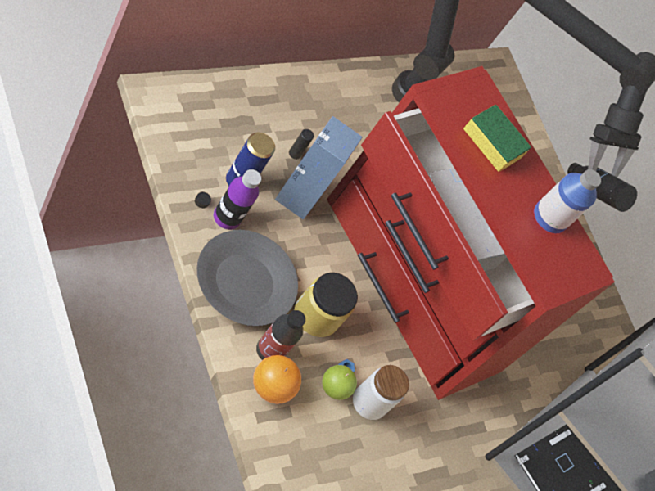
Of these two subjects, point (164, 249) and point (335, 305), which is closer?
point (335, 305)

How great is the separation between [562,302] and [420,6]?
0.858m

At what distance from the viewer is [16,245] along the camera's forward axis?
2109 mm

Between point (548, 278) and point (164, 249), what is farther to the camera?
point (164, 249)

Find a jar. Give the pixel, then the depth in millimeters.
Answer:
(327, 304), 2212 millimeters

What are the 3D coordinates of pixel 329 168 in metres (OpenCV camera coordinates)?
(0.004, -0.136, 2.258)

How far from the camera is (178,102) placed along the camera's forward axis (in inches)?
95.15

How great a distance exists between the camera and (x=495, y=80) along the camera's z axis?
275.5cm

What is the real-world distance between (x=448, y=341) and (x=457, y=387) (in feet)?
0.341

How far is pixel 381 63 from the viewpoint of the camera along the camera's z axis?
2.655m

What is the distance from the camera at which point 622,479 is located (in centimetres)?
208.9

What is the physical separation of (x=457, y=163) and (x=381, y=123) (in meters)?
0.143

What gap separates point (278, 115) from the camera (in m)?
2.491

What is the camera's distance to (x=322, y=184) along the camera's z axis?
2298mm

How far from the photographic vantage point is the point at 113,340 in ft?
10.067

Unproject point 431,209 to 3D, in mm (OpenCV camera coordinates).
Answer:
(168, -57, 2074)

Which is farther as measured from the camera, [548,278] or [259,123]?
[259,123]

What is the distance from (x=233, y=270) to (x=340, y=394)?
0.964 feet

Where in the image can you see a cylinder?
(301, 143)
